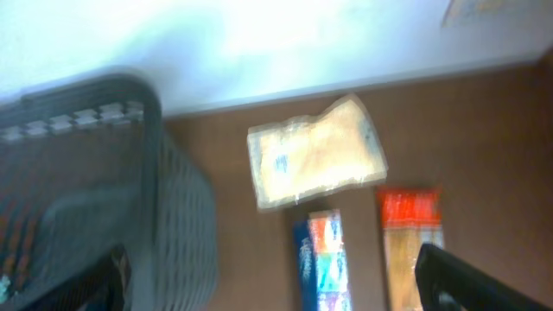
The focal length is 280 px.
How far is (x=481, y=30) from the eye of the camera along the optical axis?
0.45m

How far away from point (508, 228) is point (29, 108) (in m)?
0.68

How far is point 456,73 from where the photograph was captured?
54.3cm

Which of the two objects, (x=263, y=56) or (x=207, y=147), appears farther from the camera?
(x=207, y=147)

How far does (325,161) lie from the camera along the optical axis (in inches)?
19.95

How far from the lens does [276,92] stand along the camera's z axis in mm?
575

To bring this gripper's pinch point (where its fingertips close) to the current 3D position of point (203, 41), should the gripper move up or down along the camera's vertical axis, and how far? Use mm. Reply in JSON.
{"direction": "up", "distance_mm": 210}

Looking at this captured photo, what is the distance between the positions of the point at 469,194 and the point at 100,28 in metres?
0.63

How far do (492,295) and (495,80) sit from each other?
61.5 centimetres

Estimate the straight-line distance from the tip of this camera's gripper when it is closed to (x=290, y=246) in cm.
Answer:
40.3

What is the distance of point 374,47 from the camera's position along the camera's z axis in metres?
0.47

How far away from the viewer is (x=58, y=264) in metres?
0.51

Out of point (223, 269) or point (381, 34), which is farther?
point (223, 269)

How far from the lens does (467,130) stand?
49.8cm

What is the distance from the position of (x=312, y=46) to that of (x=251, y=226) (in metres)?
0.33

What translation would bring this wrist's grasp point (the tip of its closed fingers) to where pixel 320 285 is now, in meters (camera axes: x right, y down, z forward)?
(0.067, 0.150, 0.299)

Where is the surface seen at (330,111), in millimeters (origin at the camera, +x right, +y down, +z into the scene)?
(113, -87, 559)

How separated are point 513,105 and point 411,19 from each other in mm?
267

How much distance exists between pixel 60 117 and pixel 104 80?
0.08 m

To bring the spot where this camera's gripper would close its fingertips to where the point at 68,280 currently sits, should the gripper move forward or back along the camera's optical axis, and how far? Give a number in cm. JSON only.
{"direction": "back", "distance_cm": 2.7}

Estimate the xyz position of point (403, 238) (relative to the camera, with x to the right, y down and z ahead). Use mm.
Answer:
(198, 128, 424)

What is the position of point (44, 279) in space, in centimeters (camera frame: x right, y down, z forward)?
(-41.1, 22.4, 49.8)

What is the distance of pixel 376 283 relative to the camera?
435mm

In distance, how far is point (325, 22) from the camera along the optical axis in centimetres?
41.2
